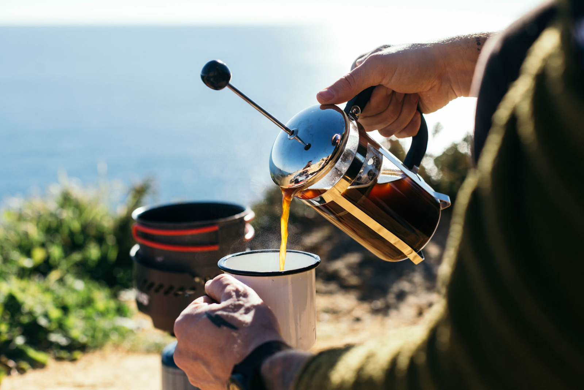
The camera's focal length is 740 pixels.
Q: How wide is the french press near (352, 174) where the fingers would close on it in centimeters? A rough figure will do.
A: 12cm
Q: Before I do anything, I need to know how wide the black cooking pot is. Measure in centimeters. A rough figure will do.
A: 15cm
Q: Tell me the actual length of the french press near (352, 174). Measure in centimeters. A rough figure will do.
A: 25cm
